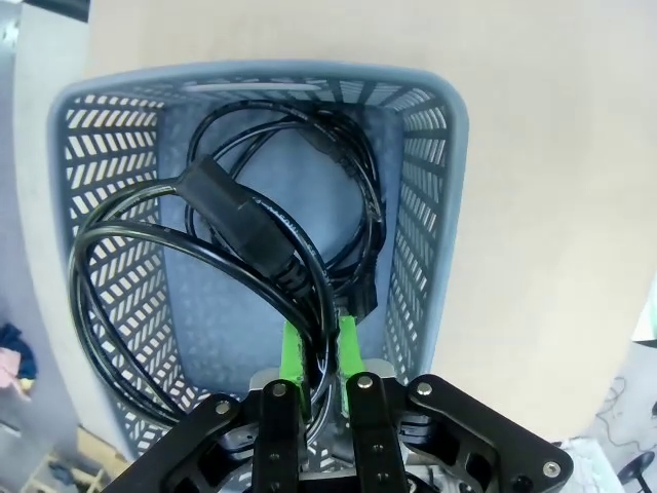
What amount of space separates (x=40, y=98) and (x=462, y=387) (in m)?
1.62

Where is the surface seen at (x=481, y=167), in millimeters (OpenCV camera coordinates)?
(122, -67, 278)

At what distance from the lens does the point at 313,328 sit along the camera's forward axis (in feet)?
0.45

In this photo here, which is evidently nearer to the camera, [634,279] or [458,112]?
[458,112]

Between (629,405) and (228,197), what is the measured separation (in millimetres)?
2372

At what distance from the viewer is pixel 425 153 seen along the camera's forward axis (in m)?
0.20

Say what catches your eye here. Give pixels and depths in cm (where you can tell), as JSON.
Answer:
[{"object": "thick black cable", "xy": [247, 220]}, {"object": "basket", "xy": [452, 154], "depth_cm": 15.7}, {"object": "thinner cable", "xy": [372, 196]}]

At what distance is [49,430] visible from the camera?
1.73 metres

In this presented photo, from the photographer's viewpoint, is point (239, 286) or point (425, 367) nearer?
point (425, 367)

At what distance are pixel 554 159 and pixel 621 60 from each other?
0.424 ft

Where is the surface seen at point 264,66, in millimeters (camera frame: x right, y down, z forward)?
(-29, -82, 150)

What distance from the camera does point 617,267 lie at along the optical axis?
0.979ft

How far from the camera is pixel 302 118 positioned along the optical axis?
0.26 meters

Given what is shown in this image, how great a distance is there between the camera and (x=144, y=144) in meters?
0.26

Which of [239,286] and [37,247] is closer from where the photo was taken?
[239,286]

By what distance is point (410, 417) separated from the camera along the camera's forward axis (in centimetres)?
10.0

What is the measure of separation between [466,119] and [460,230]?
0.16 meters

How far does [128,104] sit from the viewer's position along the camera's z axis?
220mm
